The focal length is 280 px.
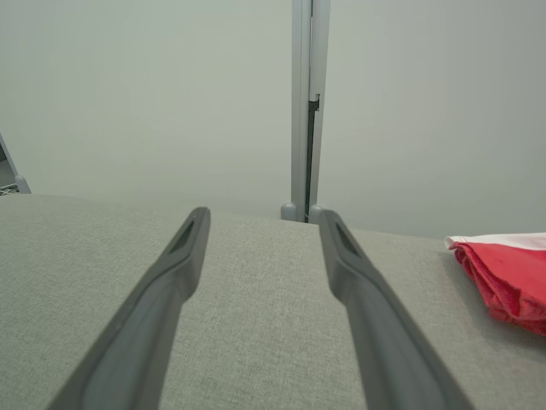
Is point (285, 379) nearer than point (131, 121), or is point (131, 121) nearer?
point (285, 379)

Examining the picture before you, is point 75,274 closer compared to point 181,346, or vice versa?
point 181,346

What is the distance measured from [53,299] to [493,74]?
69.3 centimetres

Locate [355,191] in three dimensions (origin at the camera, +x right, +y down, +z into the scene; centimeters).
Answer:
(18.3, -3.1, 62.3)

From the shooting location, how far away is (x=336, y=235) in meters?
0.093

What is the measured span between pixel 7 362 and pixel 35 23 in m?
0.804

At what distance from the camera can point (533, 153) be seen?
1.629ft

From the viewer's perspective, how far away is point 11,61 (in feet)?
2.285

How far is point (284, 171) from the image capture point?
64.3 centimetres

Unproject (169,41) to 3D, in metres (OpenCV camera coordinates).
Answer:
(-0.220, -0.346, 0.572)

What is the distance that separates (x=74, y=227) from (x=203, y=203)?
0.376m

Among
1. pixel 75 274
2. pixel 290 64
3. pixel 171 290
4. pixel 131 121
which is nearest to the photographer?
pixel 171 290

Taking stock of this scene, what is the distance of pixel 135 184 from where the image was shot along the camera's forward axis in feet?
2.565

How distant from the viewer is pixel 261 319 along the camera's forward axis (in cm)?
23.8

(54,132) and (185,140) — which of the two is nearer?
(185,140)

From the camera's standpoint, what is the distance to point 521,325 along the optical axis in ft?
0.733

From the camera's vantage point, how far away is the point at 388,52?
48.4cm

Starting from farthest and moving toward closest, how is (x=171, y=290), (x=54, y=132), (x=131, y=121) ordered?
1. (x=54, y=132)
2. (x=131, y=121)
3. (x=171, y=290)

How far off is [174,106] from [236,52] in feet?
0.644

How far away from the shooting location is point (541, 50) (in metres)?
0.426

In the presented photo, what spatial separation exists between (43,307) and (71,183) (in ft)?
2.483

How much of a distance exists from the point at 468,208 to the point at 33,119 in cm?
115.5

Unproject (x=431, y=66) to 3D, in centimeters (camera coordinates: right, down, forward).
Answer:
(27.5, -24.2, 47.7)
